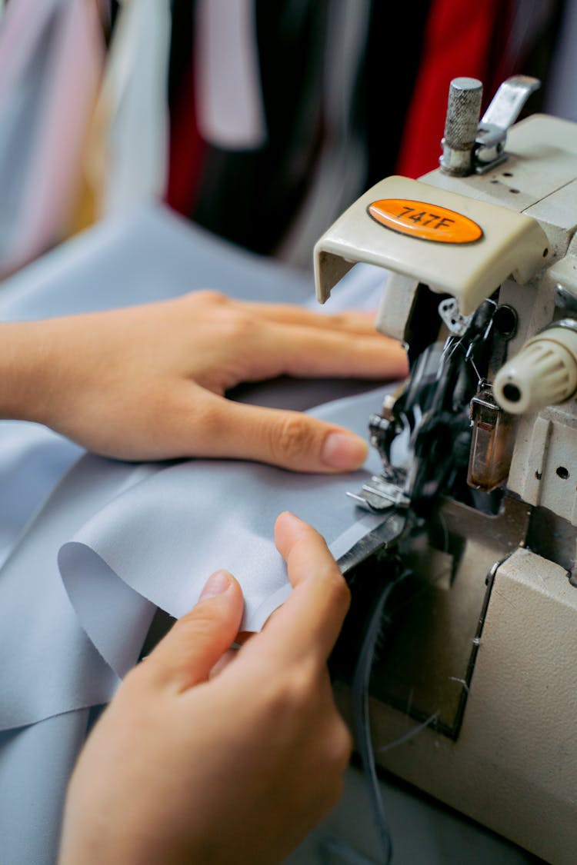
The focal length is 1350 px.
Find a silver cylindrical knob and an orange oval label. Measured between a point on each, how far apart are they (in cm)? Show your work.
Silver cylindrical knob: at (461, 125), depth ≈ 48.4 cm
Orange oval label: at (425, 221), depth ≈ 44.4 cm
Gap across the image ≈ 4.4 cm
Depth gap = 48.4 − 44.4 = 4.0 cm
Total distance = √(gap across the image² + depth gap²) = √(4.4² + 4.0²) = 5.9 cm
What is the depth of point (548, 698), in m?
0.480
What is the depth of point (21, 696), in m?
0.492
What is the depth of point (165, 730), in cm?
41.3
